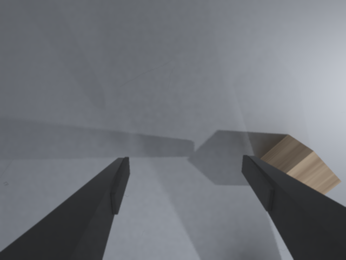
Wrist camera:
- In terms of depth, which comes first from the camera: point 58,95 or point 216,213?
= point 58,95
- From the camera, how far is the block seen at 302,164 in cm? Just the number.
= 12.2
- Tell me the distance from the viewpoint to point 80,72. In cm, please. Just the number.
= 12.9
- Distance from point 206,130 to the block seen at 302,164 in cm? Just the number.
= 5.3
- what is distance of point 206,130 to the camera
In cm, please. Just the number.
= 14.1
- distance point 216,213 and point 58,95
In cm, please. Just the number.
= 12.3
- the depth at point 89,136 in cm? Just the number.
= 14.0
